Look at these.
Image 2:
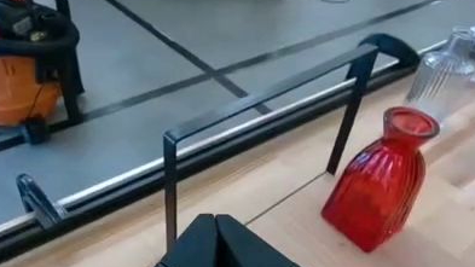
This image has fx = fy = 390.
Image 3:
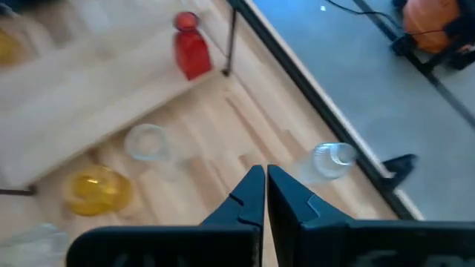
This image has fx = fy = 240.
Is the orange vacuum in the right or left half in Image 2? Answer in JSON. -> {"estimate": "left"}
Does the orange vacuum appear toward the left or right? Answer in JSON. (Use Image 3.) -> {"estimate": "right"}
